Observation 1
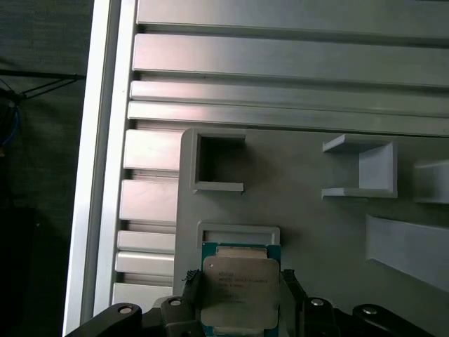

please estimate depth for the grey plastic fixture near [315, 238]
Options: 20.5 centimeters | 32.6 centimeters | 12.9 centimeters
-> 20.5 centimeters
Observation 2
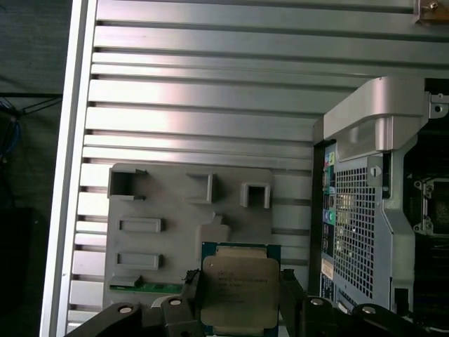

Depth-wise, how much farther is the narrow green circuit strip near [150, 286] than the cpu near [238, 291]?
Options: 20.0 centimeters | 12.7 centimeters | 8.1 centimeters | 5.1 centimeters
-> 20.0 centimeters
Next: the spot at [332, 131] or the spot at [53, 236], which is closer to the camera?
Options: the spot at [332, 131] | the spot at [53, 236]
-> the spot at [332, 131]
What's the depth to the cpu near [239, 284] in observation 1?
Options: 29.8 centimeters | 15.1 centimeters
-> 15.1 centimeters
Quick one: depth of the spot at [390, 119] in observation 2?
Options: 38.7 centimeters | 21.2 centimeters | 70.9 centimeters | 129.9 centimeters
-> 21.2 centimeters
